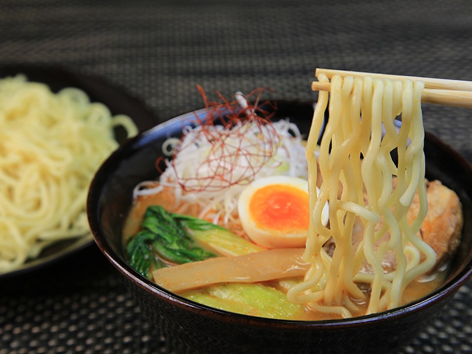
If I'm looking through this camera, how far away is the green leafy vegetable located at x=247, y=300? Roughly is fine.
Roughly 17 inches
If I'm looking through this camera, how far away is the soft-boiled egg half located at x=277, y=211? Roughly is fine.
Roughly 19 inches
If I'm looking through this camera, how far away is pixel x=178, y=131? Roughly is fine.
Roughly 21 inches
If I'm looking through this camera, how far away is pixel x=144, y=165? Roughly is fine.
Roughly 21 inches
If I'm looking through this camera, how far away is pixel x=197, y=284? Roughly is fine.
Roughly 17 inches
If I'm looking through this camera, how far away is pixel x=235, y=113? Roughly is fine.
Roughly 22 inches
